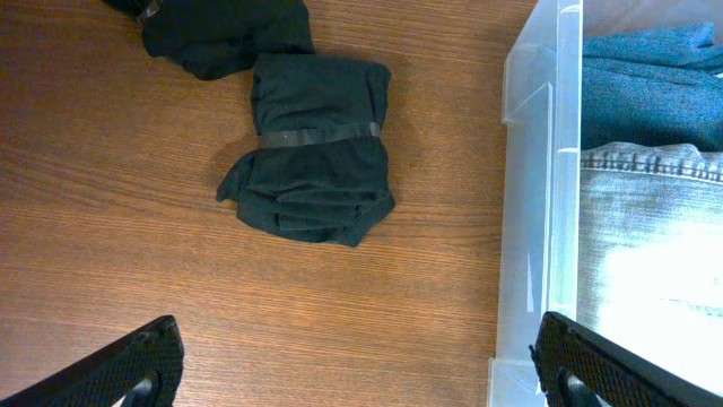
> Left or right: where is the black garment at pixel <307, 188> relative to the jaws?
left
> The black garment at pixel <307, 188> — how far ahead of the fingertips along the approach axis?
0.193 m
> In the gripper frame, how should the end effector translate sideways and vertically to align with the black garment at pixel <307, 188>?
left by 0.042 m, down by 0.043 m
